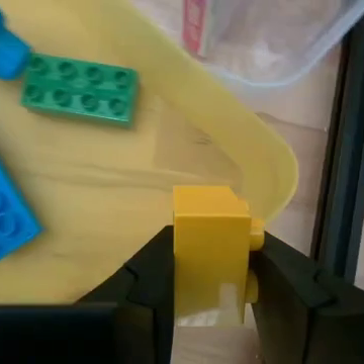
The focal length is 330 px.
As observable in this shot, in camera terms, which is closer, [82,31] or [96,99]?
[96,99]

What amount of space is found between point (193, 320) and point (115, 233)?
0.413ft

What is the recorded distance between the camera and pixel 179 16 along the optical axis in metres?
0.215

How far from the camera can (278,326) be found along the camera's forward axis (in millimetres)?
76

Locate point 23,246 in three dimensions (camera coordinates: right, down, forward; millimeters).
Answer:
(-99, 40, 204)

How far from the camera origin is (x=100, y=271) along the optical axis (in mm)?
204

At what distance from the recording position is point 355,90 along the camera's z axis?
0.648 ft

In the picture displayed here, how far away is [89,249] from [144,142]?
0.076 metres

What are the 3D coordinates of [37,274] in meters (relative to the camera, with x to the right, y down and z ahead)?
(-0.090, 0.058, 0.203)

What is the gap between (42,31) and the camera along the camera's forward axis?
0.696 feet

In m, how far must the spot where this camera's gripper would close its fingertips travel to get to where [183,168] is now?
0.104

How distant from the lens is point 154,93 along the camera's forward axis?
21.1 cm

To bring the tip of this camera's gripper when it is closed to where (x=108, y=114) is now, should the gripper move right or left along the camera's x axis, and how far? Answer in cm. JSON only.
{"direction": "left", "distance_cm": 5.3}

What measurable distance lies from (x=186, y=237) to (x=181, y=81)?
0.119m

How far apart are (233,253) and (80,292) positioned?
0.150 meters

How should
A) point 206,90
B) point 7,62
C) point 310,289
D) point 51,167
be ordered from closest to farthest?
point 310,289, point 206,90, point 7,62, point 51,167

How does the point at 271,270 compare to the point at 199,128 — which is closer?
the point at 271,270

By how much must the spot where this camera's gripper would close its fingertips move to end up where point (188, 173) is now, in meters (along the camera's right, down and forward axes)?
(-0.006, -0.024, 0.100)

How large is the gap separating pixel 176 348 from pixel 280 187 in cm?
12.1

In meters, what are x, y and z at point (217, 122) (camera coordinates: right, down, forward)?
(0.021, -0.035, 0.192)

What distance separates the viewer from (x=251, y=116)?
14.6 centimetres

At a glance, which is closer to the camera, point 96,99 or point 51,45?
point 96,99

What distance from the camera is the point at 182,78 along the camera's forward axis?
17.5 cm

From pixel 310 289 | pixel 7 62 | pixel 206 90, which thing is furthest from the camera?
pixel 7 62

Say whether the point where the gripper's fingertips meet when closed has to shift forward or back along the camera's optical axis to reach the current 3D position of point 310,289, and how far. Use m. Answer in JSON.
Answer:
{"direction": "back", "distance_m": 0.044}

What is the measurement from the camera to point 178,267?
0.084 m

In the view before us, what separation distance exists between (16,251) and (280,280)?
0.596 ft
